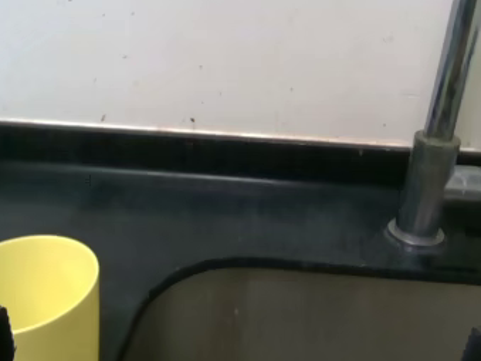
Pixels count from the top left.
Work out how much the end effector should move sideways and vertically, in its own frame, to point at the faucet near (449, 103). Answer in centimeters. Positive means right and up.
15.8, -4.2

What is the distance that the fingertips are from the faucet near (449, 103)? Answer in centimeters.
32.1

